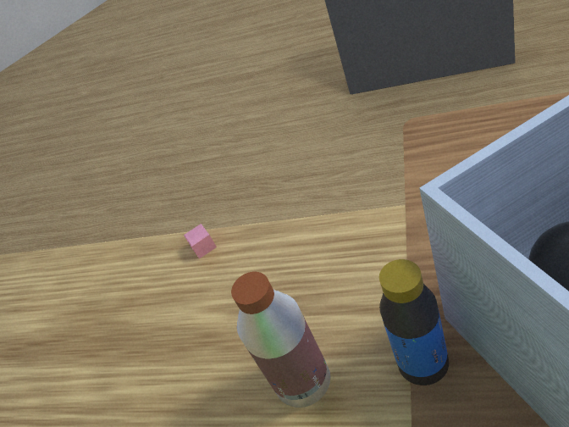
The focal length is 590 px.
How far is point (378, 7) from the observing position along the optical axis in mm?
1925

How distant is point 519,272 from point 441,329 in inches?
4.99

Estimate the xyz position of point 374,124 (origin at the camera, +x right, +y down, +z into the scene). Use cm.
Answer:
(30.8, -30.6, 203.7)

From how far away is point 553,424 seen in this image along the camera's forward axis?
446 millimetres

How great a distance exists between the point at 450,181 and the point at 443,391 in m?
0.186

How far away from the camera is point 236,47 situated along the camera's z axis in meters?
2.702

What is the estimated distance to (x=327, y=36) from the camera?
2523mm

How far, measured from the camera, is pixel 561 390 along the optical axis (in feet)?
1.305

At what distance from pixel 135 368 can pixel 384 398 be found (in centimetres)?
25.9

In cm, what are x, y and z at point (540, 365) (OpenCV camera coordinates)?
(17.2, 10.2, 40.6)

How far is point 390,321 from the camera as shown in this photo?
1.470ft

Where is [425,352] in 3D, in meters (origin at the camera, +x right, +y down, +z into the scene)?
(0.110, 0.108, 0.466)

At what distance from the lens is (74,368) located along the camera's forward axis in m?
0.628

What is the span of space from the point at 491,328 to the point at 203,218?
5.183 feet

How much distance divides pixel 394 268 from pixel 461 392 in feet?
0.444

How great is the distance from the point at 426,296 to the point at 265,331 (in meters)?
0.122

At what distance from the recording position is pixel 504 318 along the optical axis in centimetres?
41.8

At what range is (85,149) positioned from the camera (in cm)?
250.0
